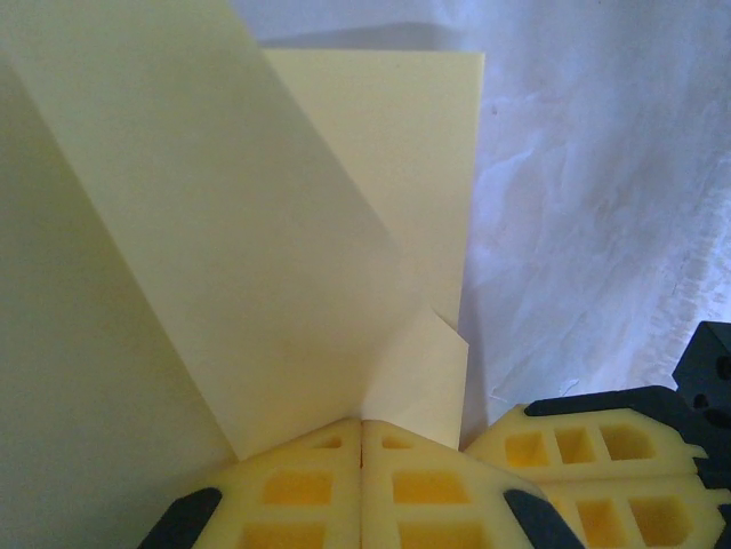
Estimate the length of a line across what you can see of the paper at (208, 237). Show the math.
Actual size ≈ 3.4 cm
Edges: (137, 279), (338, 163)
Size in pixels = √((338 - 137)² + (279 - 163)²) = 232 px
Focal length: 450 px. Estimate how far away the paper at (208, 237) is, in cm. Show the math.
Depth = focal length × actual size / size in pixels = 450 × 3.4 / 232 = 6.6 cm
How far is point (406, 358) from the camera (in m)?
0.097
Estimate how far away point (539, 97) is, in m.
0.104
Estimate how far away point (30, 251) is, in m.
0.049
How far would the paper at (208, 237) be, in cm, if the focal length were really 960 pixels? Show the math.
Depth = focal length × actual size / size in pixels = 960 × 3.4 / 232 = 14.1 cm
